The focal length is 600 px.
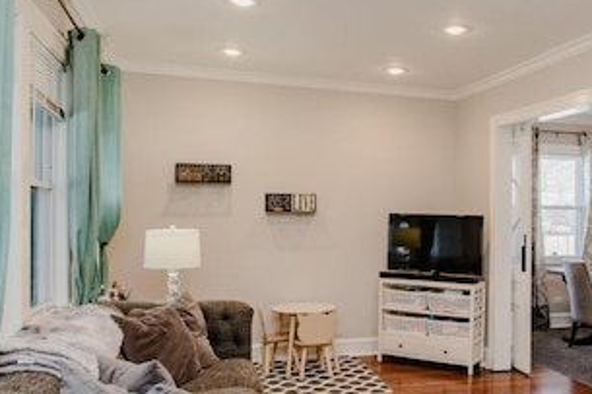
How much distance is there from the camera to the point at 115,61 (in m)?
5.22

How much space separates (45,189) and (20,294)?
0.94m

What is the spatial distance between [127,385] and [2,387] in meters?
0.47

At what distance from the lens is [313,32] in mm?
4087

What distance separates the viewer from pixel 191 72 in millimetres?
5364

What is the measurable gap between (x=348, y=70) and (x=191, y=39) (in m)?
1.32

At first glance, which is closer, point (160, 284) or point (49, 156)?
point (49, 156)

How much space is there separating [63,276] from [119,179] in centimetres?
101

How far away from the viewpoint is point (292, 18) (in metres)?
3.84

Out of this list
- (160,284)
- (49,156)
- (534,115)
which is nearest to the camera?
(49,156)

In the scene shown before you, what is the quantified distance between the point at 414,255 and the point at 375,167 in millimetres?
915

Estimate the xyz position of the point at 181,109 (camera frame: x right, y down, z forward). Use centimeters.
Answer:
(-93, -73, 538)

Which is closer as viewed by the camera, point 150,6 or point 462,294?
point 150,6

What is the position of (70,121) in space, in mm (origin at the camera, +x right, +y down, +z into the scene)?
(-1224, -419, 3679)

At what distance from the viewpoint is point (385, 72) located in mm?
5131

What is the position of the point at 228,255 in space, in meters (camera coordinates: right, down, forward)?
(-0.56, 0.51, 5.39)

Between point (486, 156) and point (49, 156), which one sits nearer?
point (49, 156)

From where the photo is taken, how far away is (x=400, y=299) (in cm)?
525

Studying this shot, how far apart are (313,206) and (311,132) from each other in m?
0.68

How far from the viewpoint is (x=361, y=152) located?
5.63 metres

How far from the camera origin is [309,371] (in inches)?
197

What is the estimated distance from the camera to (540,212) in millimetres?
6927

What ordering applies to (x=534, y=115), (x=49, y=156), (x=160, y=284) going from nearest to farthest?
(x=49, y=156) < (x=534, y=115) < (x=160, y=284)
